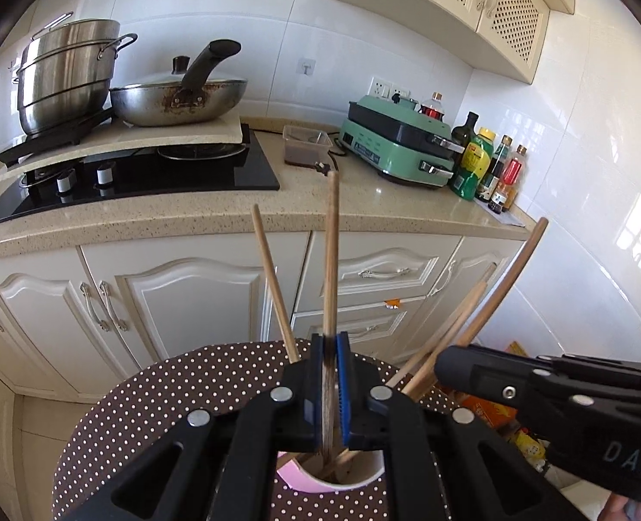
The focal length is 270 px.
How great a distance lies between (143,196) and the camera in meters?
0.351

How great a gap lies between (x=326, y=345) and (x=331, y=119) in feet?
3.018

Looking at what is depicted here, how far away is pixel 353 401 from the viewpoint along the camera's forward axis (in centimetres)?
7.4

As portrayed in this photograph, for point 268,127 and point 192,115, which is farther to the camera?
point 268,127

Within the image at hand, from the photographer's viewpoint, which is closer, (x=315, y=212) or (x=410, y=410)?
(x=410, y=410)

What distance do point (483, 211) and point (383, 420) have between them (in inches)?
31.67

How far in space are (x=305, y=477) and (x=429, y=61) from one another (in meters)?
1.212

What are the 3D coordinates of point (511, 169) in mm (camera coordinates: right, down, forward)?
(633, -314, 680)

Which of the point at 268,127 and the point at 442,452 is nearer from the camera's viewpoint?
the point at 442,452

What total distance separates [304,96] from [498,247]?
800 mm

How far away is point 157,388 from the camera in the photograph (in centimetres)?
22.7

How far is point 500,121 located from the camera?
0.761 metres

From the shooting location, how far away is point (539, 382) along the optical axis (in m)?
0.057

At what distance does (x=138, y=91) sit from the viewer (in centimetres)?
31.3

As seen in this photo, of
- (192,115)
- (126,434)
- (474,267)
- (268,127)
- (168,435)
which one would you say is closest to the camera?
(168,435)

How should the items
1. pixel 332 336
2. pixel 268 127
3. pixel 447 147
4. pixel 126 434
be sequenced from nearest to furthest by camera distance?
pixel 332 336 → pixel 126 434 → pixel 447 147 → pixel 268 127

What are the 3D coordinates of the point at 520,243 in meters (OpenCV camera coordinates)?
(0.704, -0.069, 0.744)

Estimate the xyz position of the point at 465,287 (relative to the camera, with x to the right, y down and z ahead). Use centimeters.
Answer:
(48.4, 8.5, 78.7)

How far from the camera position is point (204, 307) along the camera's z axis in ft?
1.556

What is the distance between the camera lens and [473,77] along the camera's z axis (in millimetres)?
822

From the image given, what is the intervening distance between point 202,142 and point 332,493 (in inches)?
20.59

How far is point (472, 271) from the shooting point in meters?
0.734

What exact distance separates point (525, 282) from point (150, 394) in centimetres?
107.2
